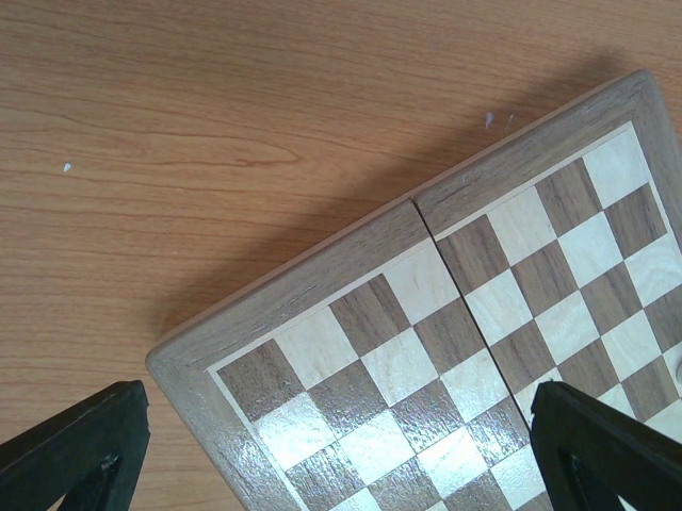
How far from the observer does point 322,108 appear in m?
0.21

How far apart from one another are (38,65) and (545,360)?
11.13 inches

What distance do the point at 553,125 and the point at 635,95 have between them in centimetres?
4.8

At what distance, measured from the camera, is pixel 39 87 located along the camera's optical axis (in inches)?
7.35

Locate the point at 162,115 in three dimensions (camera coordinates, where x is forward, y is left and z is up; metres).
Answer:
(0.197, 0.083, 0.068)

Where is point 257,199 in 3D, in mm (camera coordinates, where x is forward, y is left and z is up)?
(209, 40, 29)

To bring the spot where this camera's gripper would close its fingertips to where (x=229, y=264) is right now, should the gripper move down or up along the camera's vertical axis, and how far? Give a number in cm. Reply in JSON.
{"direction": "up", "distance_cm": 3.1}

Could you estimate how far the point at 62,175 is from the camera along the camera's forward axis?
0.631 ft

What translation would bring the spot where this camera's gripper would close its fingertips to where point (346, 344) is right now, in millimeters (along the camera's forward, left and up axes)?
(103, -4, -7)

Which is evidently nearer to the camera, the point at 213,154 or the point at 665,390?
the point at 213,154

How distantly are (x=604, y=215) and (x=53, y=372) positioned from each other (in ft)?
0.95

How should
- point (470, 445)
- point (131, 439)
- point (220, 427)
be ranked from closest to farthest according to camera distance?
point (131, 439)
point (220, 427)
point (470, 445)

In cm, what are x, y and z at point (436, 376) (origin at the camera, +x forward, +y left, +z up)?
(20.7, -5.0, -5.9)

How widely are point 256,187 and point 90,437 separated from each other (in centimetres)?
15.0

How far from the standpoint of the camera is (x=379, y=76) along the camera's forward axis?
0.21 m

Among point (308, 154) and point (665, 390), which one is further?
point (665, 390)

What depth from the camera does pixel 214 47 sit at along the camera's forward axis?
0.20m

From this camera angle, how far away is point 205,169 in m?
0.20

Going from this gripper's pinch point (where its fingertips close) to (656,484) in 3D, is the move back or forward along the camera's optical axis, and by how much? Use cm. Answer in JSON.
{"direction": "back", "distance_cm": 3.7}

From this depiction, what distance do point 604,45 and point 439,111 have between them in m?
0.10

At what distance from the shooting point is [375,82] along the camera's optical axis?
0.695 feet

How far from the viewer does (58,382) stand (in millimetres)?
202

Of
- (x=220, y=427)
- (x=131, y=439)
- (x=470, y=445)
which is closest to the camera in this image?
(x=131, y=439)

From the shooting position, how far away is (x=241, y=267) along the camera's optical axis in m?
0.21

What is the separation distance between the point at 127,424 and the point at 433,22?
22.2 centimetres

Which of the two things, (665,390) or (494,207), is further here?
(665,390)

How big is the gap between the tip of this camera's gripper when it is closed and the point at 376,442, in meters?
0.13
